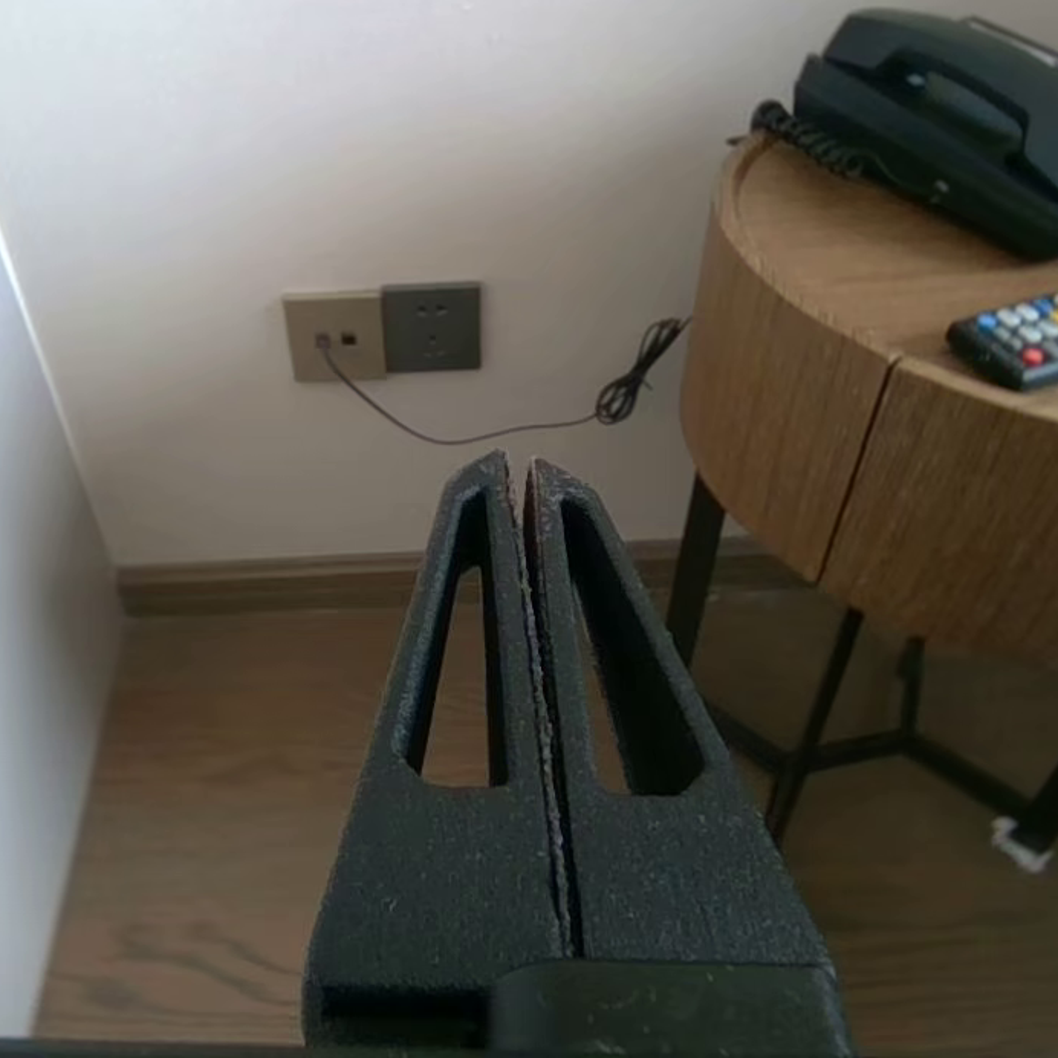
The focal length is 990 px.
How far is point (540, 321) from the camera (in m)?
0.95
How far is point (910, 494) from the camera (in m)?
0.49
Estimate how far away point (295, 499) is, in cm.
111.0
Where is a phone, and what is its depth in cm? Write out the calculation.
Location: (1051, 153)
Edge pixels: (976, 228), (1033, 43)
Span in pixels = sqrt((1033 - 976)**2 + (228 - 43)**2) = 194 px
Physical span ~ 9.8 cm
Depth = focal length * physical span / span in pixels = 990 * 9.8 / 194 = 50.0 cm
